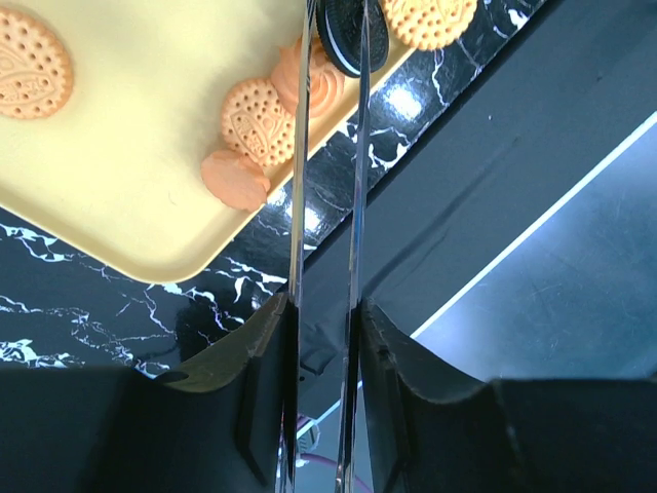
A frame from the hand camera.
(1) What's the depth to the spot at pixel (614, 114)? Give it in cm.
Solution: The spot at pixel (614, 114) has a depth from the camera of 28.0 centimeters.
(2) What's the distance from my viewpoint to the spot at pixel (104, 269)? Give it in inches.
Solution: The camera is separated from the spot at pixel (104, 269) by 10.3 inches.
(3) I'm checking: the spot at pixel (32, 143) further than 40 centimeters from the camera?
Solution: Nope
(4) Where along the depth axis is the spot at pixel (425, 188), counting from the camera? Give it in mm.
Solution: From where the picture was taken, the spot at pixel (425, 188) is about 281 millimeters away.
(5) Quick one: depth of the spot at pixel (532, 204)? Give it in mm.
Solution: From where the picture was taken, the spot at pixel (532, 204) is about 307 millimeters away.
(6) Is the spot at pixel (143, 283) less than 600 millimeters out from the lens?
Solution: Yep
